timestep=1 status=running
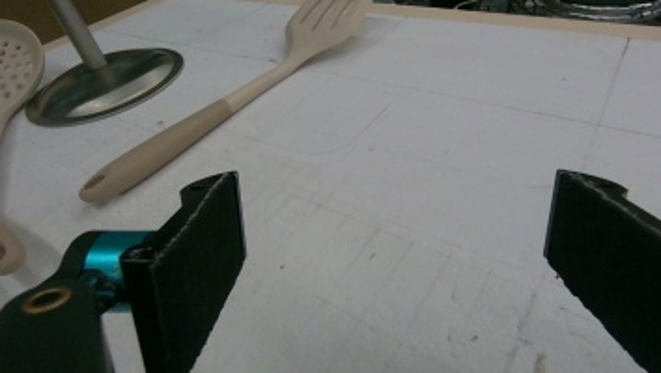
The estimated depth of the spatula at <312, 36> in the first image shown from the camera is 36.4 centimeters.
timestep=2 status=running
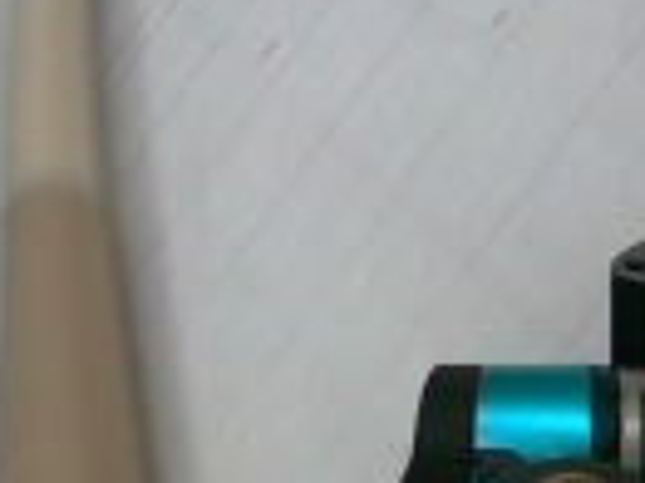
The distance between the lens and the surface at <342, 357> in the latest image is 14.7 centimeters.
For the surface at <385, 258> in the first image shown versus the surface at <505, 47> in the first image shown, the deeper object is the surface at <505, 47> in the first image shown.
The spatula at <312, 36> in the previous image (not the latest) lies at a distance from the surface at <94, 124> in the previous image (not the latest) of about 20.1 centimeters.
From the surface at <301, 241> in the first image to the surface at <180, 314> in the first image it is 14.3 centimeters.
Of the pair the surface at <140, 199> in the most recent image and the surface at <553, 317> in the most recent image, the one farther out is the surface at <140, 199> in the most recent image.
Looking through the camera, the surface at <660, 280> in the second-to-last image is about 6.8 centimeters away.
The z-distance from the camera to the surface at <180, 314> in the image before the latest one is 7.1 centimeters.
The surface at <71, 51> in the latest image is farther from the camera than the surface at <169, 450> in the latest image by 4.0 centimeters.
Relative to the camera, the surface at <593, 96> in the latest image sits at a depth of 13.3 centimeters.
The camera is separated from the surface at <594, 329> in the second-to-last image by 15.3 centimeters.
